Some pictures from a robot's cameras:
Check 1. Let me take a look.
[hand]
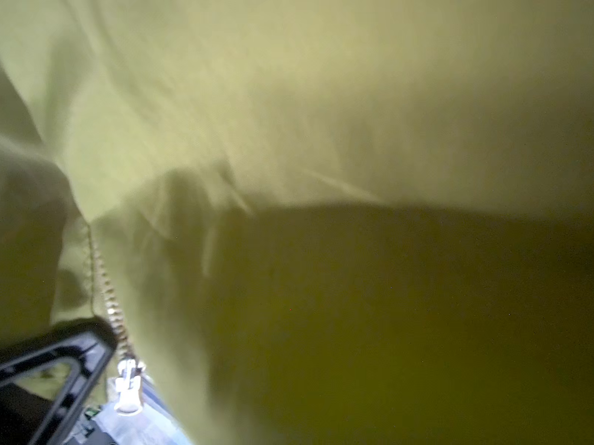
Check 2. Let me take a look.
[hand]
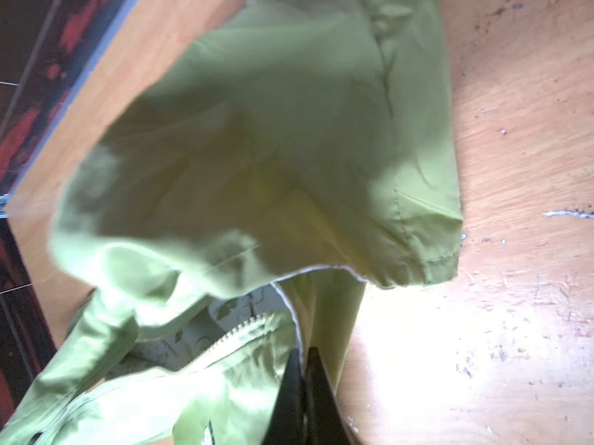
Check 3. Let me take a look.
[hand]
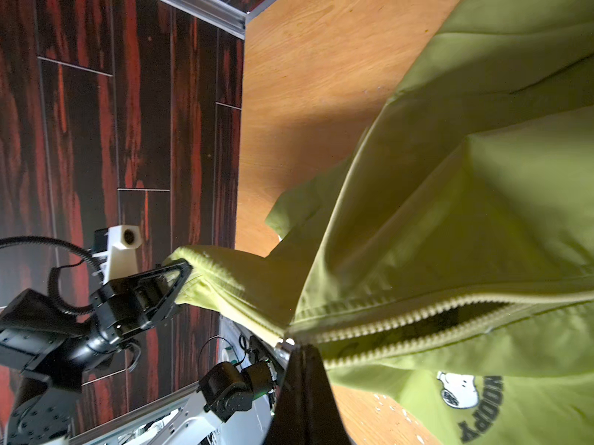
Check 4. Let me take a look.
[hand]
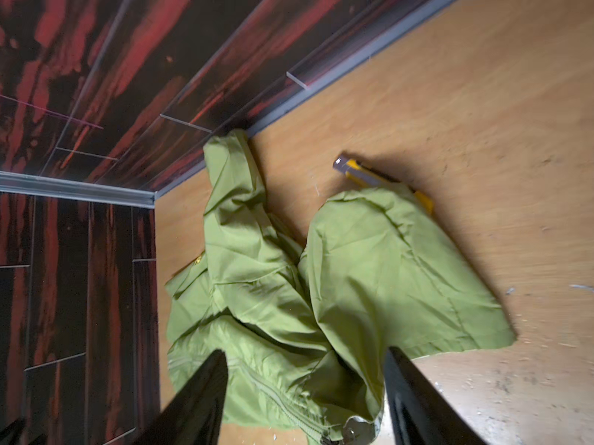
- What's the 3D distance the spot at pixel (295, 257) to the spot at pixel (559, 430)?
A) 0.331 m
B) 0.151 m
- A)
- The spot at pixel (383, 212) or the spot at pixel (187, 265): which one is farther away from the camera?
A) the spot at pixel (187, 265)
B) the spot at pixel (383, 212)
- A)
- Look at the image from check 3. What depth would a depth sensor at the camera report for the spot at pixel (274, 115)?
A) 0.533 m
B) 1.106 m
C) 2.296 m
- A)
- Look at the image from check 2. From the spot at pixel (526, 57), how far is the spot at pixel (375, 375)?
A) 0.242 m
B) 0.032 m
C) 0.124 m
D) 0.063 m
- A)
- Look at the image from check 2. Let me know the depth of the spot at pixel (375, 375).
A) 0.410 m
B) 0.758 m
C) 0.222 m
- C)
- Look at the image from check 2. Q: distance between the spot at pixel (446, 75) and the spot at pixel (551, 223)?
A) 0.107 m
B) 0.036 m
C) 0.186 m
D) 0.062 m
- A)
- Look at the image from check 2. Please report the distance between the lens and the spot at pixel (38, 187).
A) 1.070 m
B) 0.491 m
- B)
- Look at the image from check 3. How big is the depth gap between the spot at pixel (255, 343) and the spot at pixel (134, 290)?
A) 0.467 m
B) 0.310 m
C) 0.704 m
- B)
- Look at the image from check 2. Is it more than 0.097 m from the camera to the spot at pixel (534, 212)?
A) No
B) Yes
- B)
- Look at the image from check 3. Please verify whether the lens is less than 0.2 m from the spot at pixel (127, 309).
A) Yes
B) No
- B)
